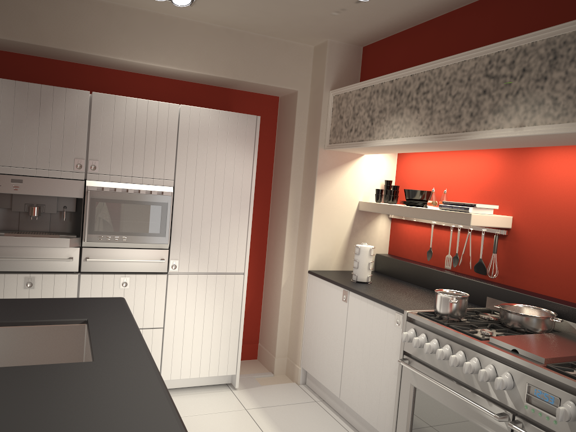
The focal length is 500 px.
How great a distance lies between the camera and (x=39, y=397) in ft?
4.87

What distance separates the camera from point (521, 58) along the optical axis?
2.51 m

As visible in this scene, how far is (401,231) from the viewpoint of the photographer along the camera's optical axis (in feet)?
14.8

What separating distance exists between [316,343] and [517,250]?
1741mm

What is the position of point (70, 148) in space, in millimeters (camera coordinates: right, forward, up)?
(-1514, 3474, 448)

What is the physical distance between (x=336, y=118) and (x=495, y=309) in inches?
76.2

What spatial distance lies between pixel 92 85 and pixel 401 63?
8.33 feet

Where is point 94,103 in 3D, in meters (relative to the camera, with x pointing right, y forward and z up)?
(-1.36, 3.51, 0.77)

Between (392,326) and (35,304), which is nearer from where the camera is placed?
(35,304)

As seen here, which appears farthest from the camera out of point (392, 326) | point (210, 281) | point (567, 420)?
point (210, 281)

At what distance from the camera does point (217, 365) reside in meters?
4.05

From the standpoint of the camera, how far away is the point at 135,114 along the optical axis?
363 centimetres

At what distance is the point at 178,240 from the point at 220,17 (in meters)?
1.78

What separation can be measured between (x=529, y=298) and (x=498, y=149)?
1.10m

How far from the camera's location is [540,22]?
2743mm

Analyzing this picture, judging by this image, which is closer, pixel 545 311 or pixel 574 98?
pixel 574 98

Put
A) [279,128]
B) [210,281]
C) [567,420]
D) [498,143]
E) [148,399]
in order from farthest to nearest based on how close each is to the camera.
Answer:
[279,128]
[210,281]
[498,143]
[567,420]
[148,399]

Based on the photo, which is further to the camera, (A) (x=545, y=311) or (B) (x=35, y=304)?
(A) (x=545, y=311)

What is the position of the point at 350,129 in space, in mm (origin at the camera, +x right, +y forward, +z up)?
(500, 3975, 669)

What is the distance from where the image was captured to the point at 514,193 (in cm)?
342

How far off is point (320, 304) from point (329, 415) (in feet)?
2.82

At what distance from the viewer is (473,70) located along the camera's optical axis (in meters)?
2.80

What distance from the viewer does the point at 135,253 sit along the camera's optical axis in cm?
371
